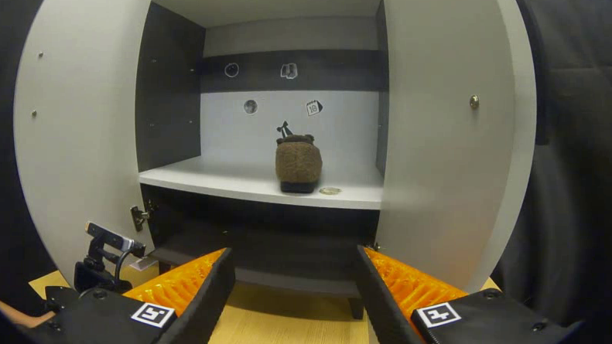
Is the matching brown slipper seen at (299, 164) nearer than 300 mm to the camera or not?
No.
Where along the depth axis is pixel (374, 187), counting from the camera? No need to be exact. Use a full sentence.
By my estimate, pixel (374, 187) is 428 mm from the camera.
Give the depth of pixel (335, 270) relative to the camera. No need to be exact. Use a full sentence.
The camera is separated from pixel (335, 270) by 448 mm.
